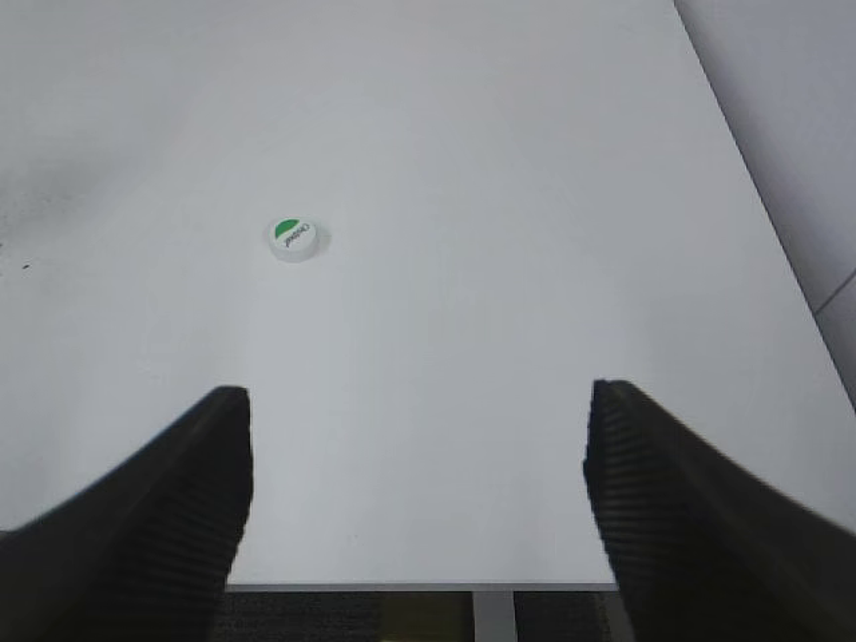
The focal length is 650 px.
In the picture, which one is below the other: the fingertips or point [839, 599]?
Point [839, 599]
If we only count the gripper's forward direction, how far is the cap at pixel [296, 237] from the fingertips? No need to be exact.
Roughly 12 inches
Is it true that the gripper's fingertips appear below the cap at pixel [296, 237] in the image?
Yes
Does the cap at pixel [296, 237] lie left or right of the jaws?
Left
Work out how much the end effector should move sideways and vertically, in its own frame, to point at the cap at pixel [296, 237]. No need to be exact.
3 inches left, 3 inches down
